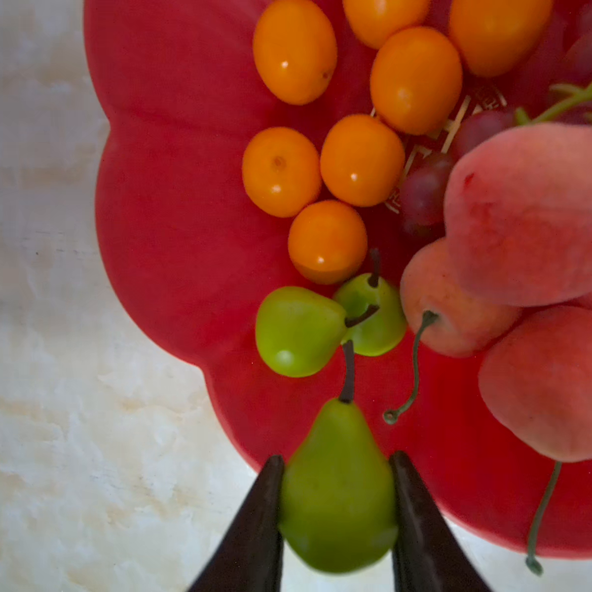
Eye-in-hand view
Prompt: Which way should the fruit bowl at x=163, y=169 be pushed to move it toward the nearest side edge of the photo, right or left?
1. right 2. left
Response: 2

Prompt: To look directly at the fruit bowl at x=163, y=169, should a person sharing the camera's viewpoint turn left or right?
1. left 2. right
Response: 1

